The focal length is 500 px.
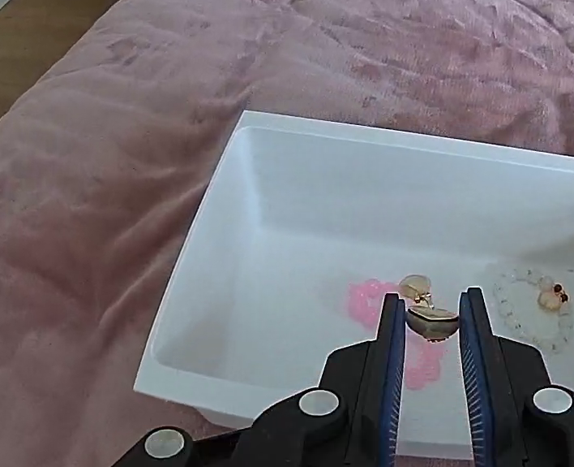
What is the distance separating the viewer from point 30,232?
349 millimetres

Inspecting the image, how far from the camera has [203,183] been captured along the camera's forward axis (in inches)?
15.43

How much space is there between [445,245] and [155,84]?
298 millimetres

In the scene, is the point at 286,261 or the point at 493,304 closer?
the point at 493,304

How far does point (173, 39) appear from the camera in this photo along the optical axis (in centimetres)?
48.5

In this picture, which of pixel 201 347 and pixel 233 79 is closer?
pixel 201 347

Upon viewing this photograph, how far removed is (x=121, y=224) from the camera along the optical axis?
36.6 centimetres

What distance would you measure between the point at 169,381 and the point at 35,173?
259 mm

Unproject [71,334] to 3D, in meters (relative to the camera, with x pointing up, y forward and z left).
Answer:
(-0.070, 0.317, 0.151)

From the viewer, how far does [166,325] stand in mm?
228

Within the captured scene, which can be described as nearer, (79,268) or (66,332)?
(66,332)

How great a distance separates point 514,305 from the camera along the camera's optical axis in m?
0.319

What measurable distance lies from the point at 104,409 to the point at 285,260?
0.546ft

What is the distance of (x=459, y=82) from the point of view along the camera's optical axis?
1.489 ft

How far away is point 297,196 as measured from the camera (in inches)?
13.36

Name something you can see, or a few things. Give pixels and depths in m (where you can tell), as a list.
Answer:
- small gold shell earring (429, 323): 0.121 m
- pink bracelet (365, 296)
- white bin (337, 166): 0.309 m
- white bead bracelet (533, 309)

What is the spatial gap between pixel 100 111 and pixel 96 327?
19.8 centimetres

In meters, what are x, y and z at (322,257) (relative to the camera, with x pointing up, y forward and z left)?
(-0.017, 0.357, -0.025)
